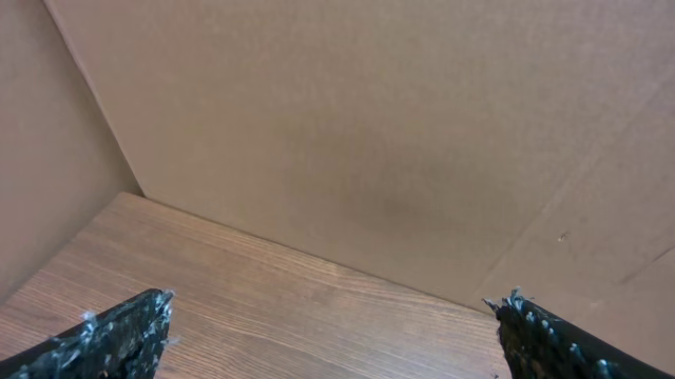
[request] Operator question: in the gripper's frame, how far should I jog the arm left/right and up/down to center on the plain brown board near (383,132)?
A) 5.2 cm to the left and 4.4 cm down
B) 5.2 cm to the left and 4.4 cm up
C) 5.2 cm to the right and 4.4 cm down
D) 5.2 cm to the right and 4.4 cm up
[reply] C)
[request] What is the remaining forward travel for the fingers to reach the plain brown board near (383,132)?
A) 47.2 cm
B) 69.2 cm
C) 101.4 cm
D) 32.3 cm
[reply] D)
